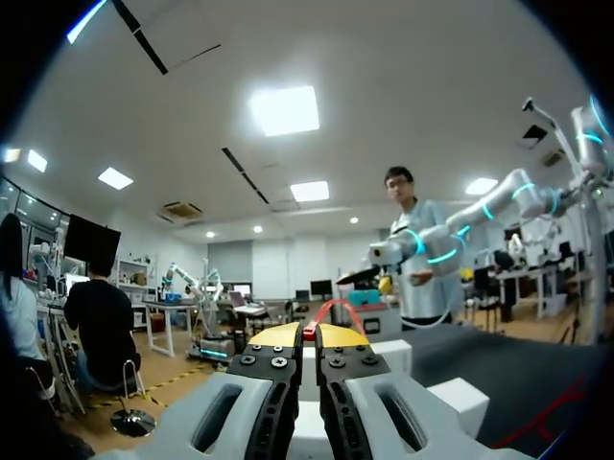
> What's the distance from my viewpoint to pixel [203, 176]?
104.6 inches
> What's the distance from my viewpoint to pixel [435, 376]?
12.0 inches
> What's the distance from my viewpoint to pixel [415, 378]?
12.9 inches
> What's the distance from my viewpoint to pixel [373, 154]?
99.3 inches
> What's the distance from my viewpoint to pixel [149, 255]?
143.1 inches
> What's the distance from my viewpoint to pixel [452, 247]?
21.1 inches
